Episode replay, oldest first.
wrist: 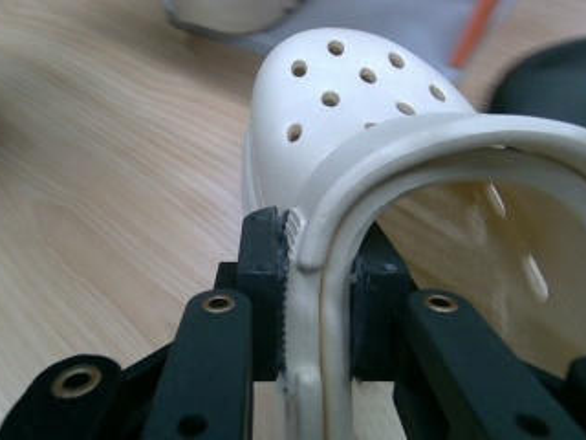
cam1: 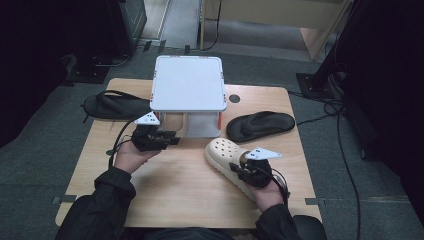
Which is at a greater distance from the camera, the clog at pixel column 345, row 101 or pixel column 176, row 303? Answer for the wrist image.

pixel column 176, row 303

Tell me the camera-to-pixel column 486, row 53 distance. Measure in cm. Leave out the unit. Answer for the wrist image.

26.0

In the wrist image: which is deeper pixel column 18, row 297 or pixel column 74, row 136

pixel column 74, row 136

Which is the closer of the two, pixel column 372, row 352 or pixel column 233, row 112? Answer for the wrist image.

pixel column 372, row 352

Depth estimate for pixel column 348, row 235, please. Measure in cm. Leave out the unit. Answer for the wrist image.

8.3

